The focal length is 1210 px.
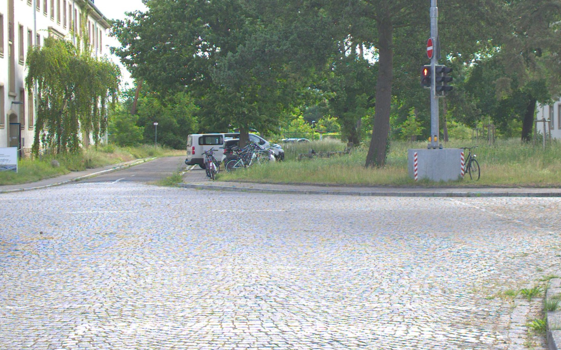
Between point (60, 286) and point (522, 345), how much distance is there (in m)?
5.08

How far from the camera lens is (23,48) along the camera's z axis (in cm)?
6287

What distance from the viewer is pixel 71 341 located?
9.00 m

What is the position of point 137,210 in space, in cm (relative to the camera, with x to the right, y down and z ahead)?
(-295, 73, 2495)

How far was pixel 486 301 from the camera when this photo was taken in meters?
11.6

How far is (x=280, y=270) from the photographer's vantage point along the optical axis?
13752 mm

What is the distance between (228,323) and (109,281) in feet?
10.7

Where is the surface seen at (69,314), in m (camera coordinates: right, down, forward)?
(-1.82, 1.19, 10.43)

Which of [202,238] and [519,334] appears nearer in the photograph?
[519,334]

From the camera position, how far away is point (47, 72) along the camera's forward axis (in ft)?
209

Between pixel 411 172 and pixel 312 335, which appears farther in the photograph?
pixel 411 172

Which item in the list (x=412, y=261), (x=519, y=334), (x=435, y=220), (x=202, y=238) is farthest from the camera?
(x=435, y=220)

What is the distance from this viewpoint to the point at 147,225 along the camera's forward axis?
20839mm

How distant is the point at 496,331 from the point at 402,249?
20.8ft

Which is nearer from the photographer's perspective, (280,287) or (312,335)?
(312,335)

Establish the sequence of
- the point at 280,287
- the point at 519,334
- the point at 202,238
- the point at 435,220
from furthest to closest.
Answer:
the point at 435,220 > the point at 202,238 > the point at 280,287 > the point at 519,334

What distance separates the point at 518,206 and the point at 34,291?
612 inches

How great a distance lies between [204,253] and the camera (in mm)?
15465

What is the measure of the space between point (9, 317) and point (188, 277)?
2934mm

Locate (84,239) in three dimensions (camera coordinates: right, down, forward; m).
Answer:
(-2.91, 0.96, 18.00)

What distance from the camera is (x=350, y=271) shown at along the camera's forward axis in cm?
1357

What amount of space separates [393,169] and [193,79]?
15897mm

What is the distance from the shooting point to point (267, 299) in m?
11.2
